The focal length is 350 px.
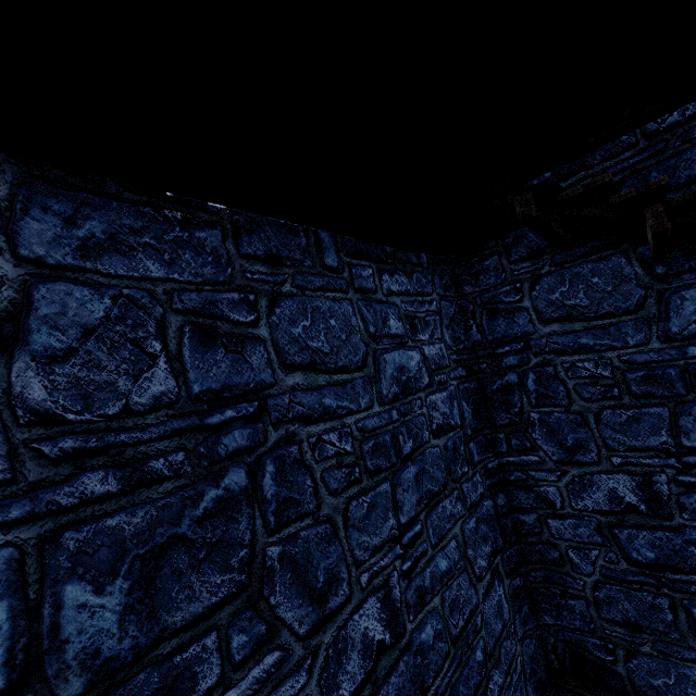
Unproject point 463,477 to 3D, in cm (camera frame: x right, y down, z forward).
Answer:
(158, 177, 473)

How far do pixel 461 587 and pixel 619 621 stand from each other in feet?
7.99

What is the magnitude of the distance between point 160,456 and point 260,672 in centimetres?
158

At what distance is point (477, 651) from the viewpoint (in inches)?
162

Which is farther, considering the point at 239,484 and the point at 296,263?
the point at 296,263

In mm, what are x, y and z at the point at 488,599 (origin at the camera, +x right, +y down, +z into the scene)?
(1840, 3289, 4547)

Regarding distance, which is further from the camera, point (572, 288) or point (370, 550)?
point (572, 288)

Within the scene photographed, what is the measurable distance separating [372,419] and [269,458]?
50.9 inches

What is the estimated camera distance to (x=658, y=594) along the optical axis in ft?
14.3

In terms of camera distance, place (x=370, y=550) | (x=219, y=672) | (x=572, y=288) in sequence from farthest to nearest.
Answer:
(x=572, y=288) → (x=370, y=550) → (x=219, y=672)

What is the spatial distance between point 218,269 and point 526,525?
5.60 meters

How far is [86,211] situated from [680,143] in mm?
5804

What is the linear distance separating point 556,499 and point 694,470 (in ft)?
5.27

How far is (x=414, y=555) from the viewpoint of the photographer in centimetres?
366

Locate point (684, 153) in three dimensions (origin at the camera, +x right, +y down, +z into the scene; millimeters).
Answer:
(3767, -2172, 3895)

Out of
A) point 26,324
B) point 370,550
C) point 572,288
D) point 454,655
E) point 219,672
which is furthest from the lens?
point 572,288

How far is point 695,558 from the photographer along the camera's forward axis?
4.09 m

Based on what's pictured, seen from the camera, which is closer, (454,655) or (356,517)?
(356,517)

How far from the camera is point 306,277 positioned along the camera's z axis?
3342mm

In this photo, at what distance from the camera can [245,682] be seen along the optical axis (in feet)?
7.22

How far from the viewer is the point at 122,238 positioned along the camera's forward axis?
7.28 feet

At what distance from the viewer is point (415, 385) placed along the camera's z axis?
4.35 meters

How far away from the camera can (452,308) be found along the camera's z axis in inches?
217
